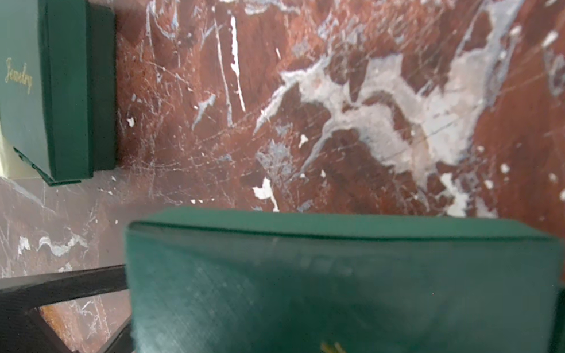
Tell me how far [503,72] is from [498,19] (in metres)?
0.012

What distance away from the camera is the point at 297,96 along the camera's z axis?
142mm

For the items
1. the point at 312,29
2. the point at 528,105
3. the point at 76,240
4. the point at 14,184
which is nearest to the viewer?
the point at 528,105

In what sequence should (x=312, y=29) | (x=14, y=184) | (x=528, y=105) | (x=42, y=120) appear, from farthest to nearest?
(x=14, y=184) > (x=42, y=120) > (x=312, y=29) > (x=528, y=105)

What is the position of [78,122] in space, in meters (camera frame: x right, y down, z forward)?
(-0.105, -0.024, 0.222)

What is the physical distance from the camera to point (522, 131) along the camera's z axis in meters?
0.091

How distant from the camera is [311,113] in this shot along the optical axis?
0.454 feet

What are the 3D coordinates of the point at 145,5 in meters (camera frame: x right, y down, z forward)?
(-0.063, -0.074, 0.206)

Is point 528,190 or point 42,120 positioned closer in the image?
point 528,190

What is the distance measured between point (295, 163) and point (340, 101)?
28 mm

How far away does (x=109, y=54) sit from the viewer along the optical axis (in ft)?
0.748

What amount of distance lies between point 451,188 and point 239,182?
0.091m

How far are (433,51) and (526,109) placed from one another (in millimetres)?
29

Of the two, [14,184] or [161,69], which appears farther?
[14,184]

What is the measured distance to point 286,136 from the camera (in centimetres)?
14.7

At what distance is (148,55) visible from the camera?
0.686 feet

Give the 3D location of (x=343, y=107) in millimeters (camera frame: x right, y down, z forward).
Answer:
(20, -20, 129)

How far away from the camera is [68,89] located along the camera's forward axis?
21.6cm

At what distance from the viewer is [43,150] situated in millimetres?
220

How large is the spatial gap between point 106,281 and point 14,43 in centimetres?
13.6

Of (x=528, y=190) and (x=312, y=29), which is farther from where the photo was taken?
(x=312, y=29)

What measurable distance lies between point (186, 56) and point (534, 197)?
0.495ft

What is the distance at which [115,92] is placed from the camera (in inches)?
9.28
